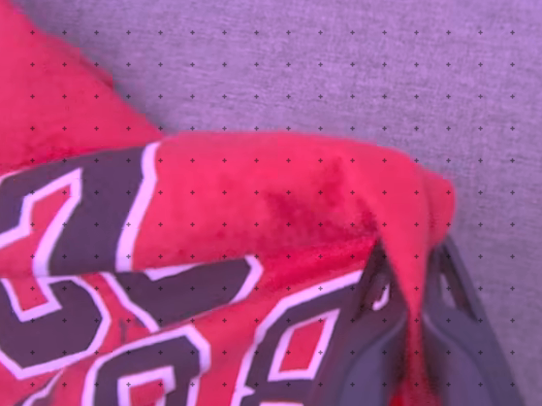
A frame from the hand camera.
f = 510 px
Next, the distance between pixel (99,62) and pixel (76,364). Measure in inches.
From pixel (99,62) to pixel (76,364) it is 3.9 inches.

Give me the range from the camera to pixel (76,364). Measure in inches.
From the viewpoint of this photo, pixel (76,364) is 5.9 inches away.

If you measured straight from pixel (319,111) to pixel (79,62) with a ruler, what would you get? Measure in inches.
The estimated distance from pixel (79,62) to pixel (319,111) is 2.8 inches.

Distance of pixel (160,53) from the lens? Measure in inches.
Measured from the camera, pixel (160,53) is 7.2 inches away.

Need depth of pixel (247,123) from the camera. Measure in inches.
Pixel (247,123) lies at roughly 6.5 inches from the camera.

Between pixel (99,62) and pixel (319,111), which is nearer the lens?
Looking at pixel (319,111) and pixel (99,62), what sits nearer the lens is pixel (319,111).

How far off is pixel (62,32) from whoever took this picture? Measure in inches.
The depth of pixel (62,32) is 7.8 inches.

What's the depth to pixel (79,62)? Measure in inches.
The distance from the camera to pixel (79,62) is 6.7 inches.

